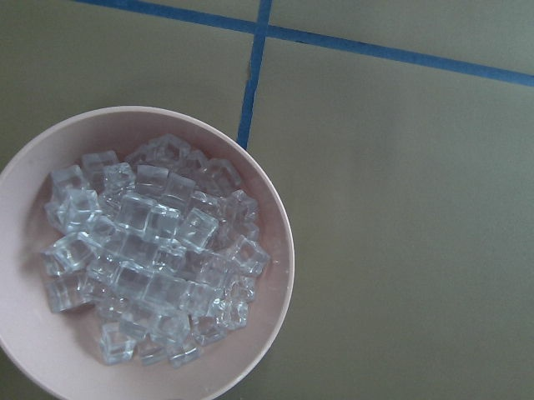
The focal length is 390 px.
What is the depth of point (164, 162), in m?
0.291
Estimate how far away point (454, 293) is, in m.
0.355
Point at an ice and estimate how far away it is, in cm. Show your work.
Position in the image: (118, 346)
Edges: (112, 322), (122, 362)
Size in the image = sqrt((122 - 112)^2 + (362 - 322)^2) = 41 px
True size ≈ 3.1 cm
Depth = focal length * true size / size in the image = 390 * 3.1 / 41 = 29.5 cm
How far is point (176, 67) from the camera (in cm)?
33.4
